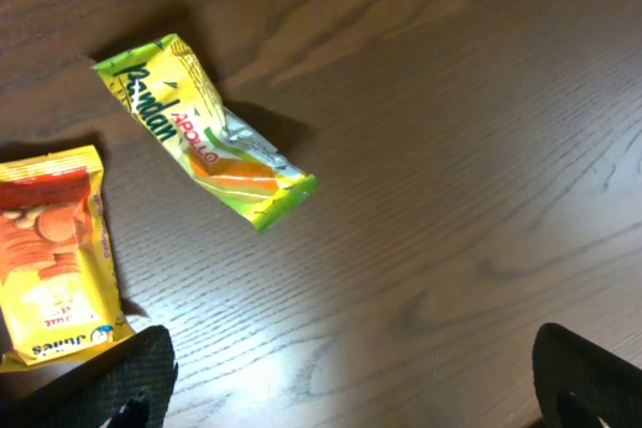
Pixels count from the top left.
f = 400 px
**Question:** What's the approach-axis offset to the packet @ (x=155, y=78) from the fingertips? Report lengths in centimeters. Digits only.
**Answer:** 13.1

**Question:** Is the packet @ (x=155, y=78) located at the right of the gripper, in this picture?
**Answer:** no

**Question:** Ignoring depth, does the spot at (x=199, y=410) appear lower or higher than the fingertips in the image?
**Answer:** lower

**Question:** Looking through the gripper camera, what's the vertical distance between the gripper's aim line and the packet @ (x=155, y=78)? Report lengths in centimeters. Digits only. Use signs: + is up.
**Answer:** 4.8

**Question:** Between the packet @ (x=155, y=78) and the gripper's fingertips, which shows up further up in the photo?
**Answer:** the packet @ (x=155, y=78)

